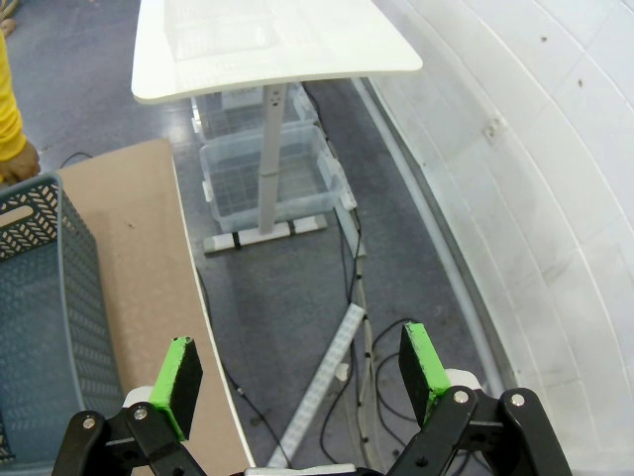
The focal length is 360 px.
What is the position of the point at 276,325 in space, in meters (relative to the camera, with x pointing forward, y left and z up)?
(1.300, 0.148, -0.286)

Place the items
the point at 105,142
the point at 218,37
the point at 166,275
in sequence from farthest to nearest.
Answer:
the point at 105,142 → the point at 218,37 → the point at 166,275

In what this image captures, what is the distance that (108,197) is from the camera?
44.7cm

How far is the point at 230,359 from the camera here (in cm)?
122.6

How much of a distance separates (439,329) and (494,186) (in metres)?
0.598

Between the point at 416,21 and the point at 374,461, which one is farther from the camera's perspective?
the point at 416,21

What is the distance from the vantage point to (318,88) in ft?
5.989

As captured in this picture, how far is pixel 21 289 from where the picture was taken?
37.1cm

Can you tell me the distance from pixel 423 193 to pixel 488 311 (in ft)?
1.969

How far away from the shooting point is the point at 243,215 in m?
1.351

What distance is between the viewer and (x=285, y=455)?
1.104 meters

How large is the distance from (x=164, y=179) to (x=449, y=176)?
4.001ft

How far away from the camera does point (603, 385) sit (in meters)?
0.788

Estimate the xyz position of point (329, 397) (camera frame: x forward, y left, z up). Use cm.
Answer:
(121.4, -4.3, -53.3)

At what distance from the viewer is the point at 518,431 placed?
0.255ft

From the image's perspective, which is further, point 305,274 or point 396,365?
point 305,274

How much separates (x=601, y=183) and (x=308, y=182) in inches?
45.87

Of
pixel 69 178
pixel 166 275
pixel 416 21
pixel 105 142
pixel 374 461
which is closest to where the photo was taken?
pixel 166 275

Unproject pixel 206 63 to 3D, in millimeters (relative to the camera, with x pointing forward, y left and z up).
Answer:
(587, 205, 340)

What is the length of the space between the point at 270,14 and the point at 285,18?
0.119 feet

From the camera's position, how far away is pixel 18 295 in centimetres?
36.6

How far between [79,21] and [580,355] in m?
3.542
